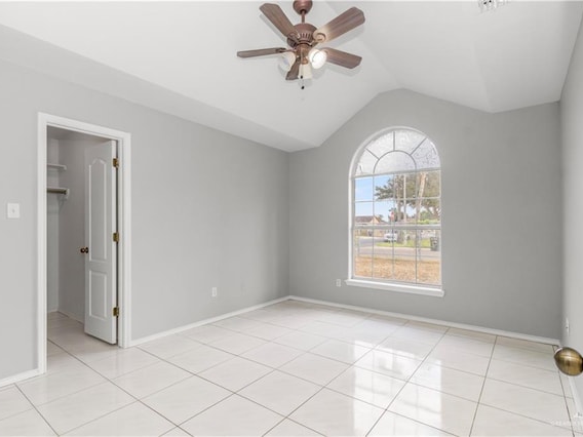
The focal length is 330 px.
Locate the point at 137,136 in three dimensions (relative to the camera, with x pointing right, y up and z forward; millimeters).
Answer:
(-1662, 876, 3444)

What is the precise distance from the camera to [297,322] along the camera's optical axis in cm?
426

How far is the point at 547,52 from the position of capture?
2.62 m

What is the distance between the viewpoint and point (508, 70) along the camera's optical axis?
2.95 meters

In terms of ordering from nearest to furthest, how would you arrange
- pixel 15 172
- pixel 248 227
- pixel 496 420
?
pixel 496 420, pixel 15 172, pixel 248 227

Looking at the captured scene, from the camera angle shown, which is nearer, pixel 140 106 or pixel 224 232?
pixel 140 106

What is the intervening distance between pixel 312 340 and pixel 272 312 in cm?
124

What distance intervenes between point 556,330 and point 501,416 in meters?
1.95

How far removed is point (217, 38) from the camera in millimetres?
2834

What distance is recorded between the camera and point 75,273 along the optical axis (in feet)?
14.3

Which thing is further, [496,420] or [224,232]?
[224,232]

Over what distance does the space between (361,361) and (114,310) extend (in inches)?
101

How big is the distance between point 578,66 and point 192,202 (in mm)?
3756

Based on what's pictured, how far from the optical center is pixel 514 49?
2617mm

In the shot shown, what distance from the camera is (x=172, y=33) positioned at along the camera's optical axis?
8.65 feet

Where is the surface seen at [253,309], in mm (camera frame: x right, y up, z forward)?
(-583, -1366, 4874)

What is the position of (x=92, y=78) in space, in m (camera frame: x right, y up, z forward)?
(-1.77, 1.25, 2.85)

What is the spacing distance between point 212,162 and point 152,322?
209 centimetres

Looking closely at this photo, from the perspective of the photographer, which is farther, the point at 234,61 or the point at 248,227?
the point at 248,227

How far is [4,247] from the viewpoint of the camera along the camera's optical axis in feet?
8.26

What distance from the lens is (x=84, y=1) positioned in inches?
85.9

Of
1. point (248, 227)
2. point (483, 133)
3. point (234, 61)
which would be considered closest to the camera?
point (234, 61)

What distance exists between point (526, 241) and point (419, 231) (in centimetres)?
117
